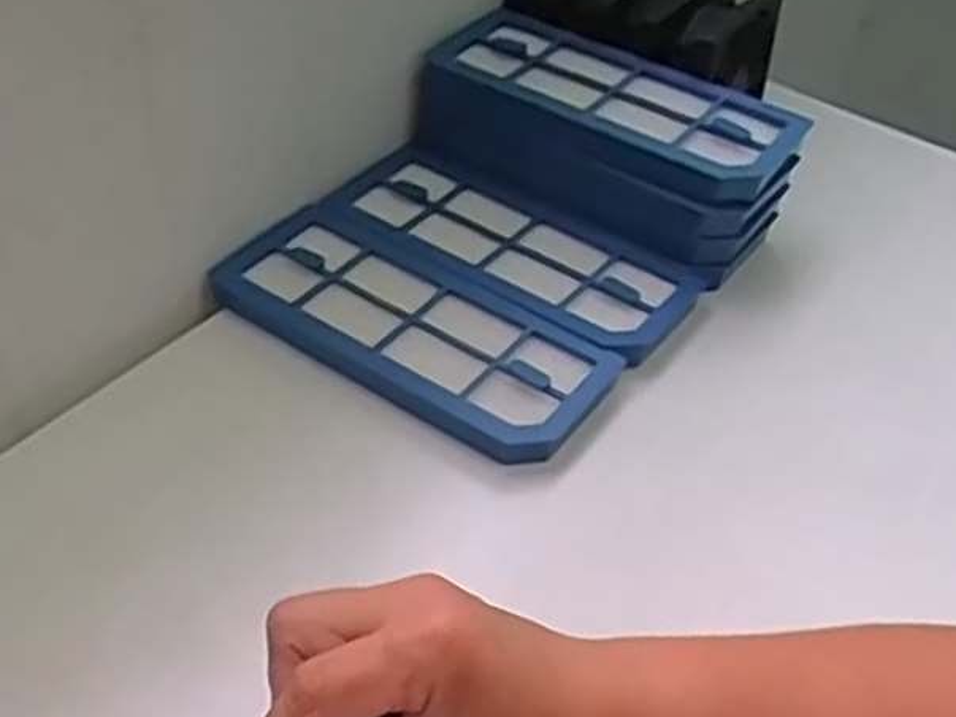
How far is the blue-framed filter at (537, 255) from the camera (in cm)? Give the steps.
Edges: (371, 165), (676, 327)
True size ≈ 19.7 cm
Size in the image = sqrt((676 - 371)^2 + (327 - 165)^2) = 345 px
Focal length ≈ 990 px
Distance = focal length * true size / size in the image = 990 * 19.7 / 345 = 56.5 cm
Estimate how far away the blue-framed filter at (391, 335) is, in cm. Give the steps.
Edges: (239, 251), (584, 421)
True size ≈ 20.0 cm
Size in the image = sqrt((584 - 239)^2 + (421 - 251)^2) = 385 px
Distance = focal length * true size / size in the image = 990 * 20.0 / 385 = 51.4 cm
